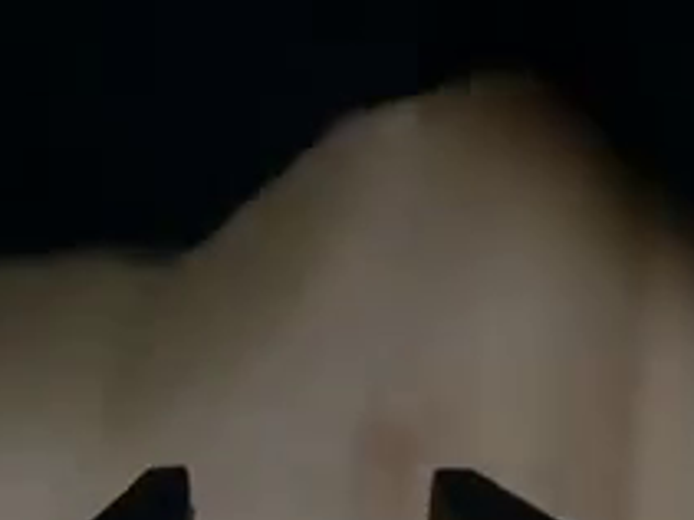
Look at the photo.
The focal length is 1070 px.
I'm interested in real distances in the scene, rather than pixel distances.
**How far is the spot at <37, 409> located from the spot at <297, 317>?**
about 1.9 in

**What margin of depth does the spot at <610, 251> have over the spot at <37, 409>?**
about 1.4 in

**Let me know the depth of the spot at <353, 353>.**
about 7.7 in

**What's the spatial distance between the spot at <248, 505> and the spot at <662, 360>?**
about 3.3 in

